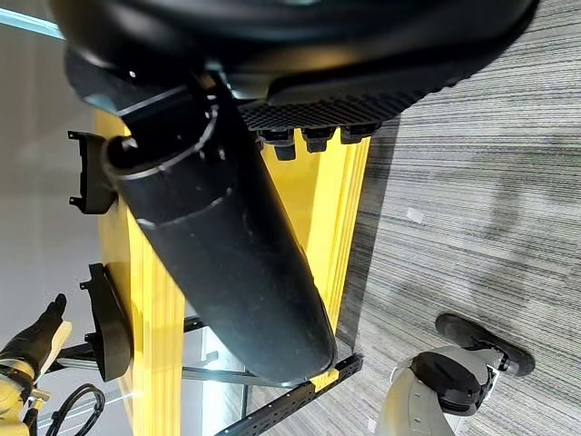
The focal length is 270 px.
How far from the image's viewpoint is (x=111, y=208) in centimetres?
49.7

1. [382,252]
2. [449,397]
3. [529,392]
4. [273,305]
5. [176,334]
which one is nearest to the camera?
[273,305]

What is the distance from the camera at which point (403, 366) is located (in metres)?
0.376

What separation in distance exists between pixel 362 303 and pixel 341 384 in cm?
29.5

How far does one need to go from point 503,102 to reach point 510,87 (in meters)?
0.027

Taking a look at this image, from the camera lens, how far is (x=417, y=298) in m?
0.685

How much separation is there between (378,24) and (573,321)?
0.696m

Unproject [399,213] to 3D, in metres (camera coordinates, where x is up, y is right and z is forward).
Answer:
(0.034, 0.286, 0.707)

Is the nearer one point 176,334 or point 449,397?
point 449,397

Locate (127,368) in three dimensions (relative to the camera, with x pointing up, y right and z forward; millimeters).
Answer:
(-246, -281, 467)

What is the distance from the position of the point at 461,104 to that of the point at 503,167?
165 millimetres

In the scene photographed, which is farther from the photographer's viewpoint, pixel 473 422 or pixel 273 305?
pixel 473 422

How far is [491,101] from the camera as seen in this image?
1.814 feet

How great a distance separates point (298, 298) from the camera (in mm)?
76

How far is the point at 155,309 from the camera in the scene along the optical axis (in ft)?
1.253

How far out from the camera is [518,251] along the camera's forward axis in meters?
0.537

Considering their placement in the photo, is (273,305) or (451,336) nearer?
(273,305)

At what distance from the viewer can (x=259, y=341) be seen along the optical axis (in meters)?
0.078

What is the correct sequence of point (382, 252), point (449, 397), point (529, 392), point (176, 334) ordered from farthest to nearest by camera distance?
1. point (382, 252)
2. point (529, 392)
3. point (176, 334)
4. point (449, 397)

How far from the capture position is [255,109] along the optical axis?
0.210 ft

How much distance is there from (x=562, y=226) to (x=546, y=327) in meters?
0.193

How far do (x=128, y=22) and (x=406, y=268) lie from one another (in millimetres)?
750

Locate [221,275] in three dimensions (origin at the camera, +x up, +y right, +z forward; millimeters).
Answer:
(-12, -16, 64)
